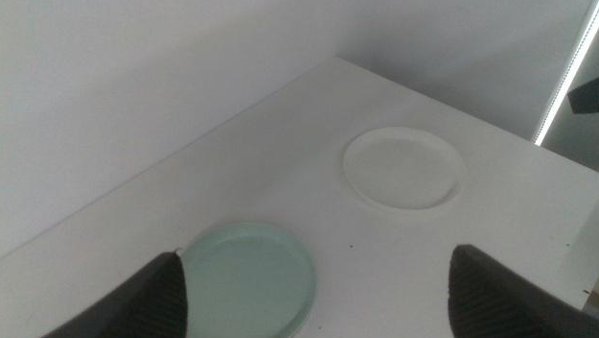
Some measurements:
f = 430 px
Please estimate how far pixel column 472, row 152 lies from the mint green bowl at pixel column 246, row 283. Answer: about 428 mm
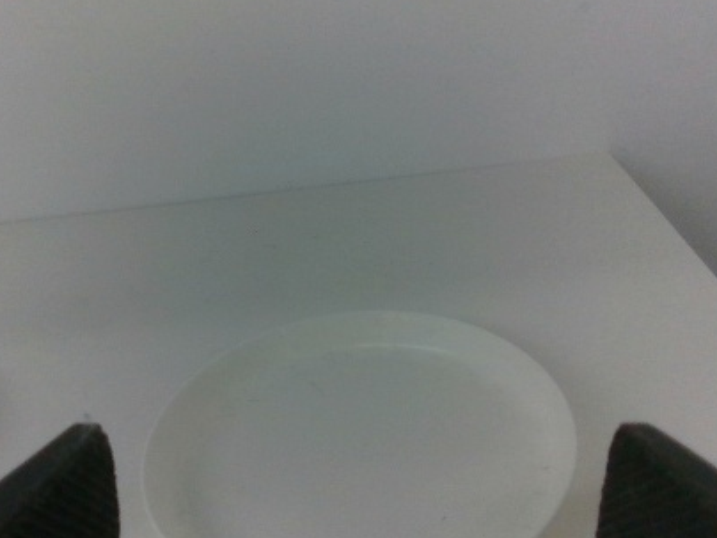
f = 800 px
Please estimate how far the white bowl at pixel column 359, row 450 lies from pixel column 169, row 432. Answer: about 87 mm
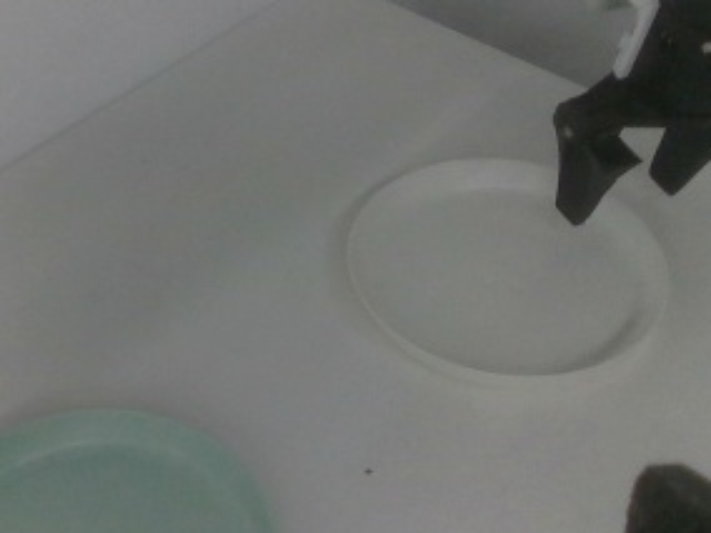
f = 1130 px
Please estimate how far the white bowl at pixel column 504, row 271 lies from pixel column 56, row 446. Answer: about 289 mm
